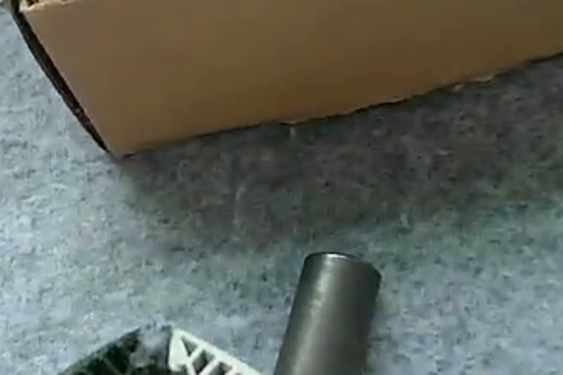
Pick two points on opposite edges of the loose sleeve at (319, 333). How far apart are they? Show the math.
True span ≈ 1.7 cm
Edges: (288, 325), (367, 347)
Span in the image = √((367 - 288)² + (347 - 325)²) = 82 px
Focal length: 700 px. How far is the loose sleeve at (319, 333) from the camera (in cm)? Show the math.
Distance from the camera = focal length × true span / span in the image = 700 × 1.7 / 82 = 14.5 cm
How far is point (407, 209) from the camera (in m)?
0.161
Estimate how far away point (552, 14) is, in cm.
15.9
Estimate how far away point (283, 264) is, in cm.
16.1
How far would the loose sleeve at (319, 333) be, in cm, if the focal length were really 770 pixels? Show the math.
Distance from the camera = focal length × true span / span in the image = 770 × 1.7 / 82 = 16.0 cm
